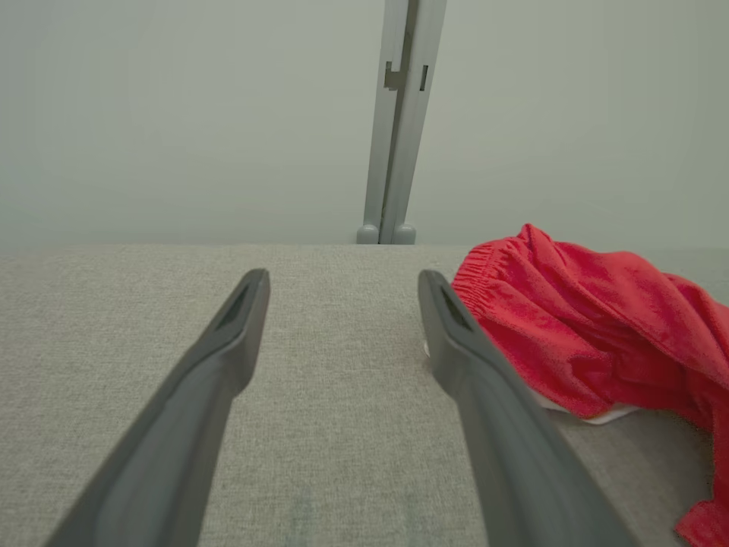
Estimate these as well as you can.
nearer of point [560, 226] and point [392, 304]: point [392, 304]
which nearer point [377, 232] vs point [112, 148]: point [112, 148]
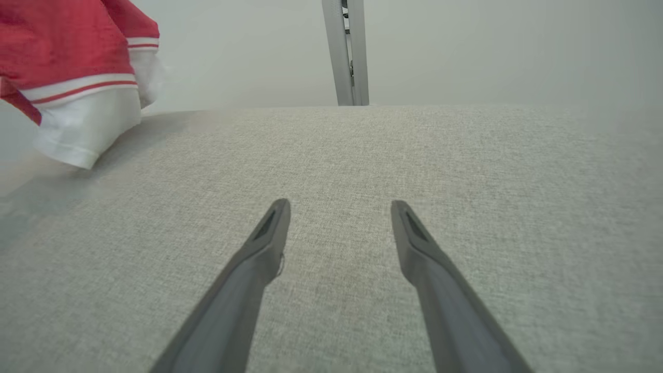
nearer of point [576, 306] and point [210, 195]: point [576, 306]
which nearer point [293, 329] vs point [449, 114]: point [293, 329]
